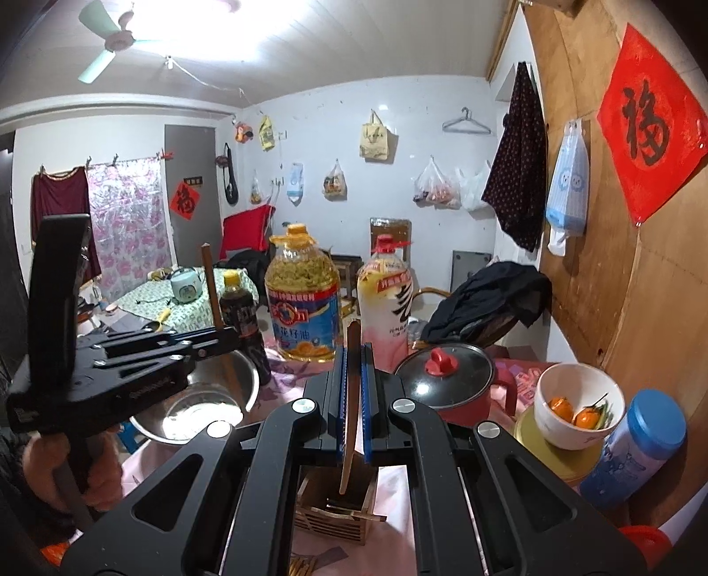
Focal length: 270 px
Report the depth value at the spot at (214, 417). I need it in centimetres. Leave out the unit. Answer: 45.5
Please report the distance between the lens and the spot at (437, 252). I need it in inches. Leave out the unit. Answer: 95.8
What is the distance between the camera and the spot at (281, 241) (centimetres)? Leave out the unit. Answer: 55.0
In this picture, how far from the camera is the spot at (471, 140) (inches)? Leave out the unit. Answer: 77.1
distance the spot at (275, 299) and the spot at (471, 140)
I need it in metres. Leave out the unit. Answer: 2.214
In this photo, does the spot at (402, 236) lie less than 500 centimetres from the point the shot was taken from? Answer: Yep
